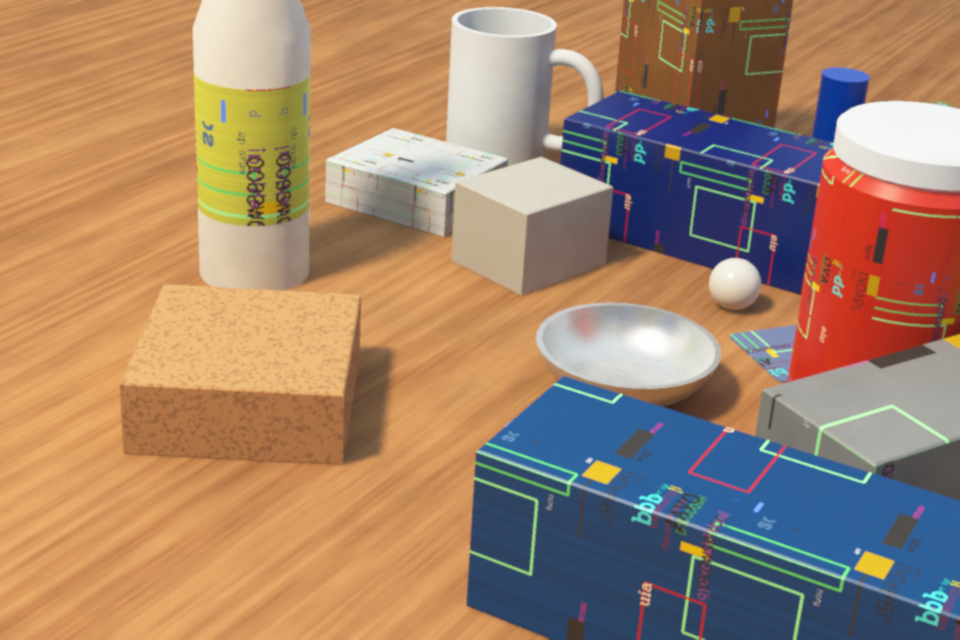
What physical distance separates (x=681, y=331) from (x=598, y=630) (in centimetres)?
24.3

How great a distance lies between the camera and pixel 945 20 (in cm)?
142.5

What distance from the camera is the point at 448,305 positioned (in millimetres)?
842

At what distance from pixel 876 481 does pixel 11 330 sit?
443 mm

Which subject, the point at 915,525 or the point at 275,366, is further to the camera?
the point at 275,366

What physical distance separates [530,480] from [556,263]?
315 millimetres

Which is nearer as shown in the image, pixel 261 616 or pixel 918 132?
pixel 261 616

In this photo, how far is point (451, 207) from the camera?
0.920m

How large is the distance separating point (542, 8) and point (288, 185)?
62.1cm

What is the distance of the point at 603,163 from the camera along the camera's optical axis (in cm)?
91.7

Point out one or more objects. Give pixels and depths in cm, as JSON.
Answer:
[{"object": "box", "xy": [405, 178], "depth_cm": 92.6}, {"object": "block", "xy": [531, 224], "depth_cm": 84.0}]

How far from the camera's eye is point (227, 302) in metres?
0.749

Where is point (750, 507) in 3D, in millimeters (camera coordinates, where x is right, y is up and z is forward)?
(95, -66, 549)

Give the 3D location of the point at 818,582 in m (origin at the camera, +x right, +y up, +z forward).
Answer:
(0.113, -0.087, 0.520)

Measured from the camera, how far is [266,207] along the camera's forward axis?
0.820 metres

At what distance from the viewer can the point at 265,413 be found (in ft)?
2.232

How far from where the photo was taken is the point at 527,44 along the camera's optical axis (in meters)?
0.966
